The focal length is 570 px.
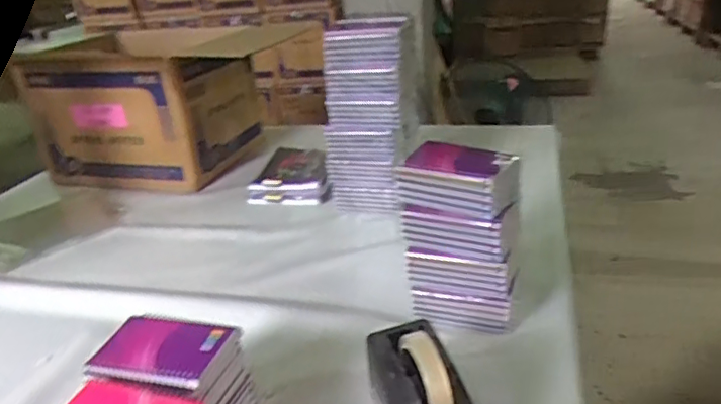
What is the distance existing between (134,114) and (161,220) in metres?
0.218

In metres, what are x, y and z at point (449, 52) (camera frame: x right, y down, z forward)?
(0.434, -0.732, 2.779)

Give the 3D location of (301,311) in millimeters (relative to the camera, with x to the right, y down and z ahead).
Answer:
(-82, 154, 802)

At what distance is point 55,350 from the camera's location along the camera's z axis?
78.8 cm

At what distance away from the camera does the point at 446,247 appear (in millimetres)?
701

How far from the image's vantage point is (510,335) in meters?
0.717

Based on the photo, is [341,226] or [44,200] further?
[44,200]

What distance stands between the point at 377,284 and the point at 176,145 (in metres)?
0.537

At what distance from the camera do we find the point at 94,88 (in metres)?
1.140

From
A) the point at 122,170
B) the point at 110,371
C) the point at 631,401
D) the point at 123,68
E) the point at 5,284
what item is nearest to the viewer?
the point at 110,371

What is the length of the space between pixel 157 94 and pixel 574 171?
208.7 cm

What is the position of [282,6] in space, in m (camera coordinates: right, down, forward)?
(-0.274, -0.690, 2.013)

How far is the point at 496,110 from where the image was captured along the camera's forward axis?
6.866 feet

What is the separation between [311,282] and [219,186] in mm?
418

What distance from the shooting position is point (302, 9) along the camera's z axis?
6.461ft

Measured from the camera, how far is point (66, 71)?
1.145 m

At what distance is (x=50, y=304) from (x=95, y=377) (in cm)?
37.8

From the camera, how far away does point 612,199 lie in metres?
2.477

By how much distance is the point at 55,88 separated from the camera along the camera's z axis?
3.832ft

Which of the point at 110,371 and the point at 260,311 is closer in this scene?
the point at 110,371

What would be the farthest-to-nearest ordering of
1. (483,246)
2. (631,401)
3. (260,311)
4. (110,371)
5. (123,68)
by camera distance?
1. (631,401)
2. (123,68)
3. (260,311)
4. (483,246)
5. (110,371)

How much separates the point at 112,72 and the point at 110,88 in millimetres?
36

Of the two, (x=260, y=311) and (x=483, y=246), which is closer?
(x=483, y=246)
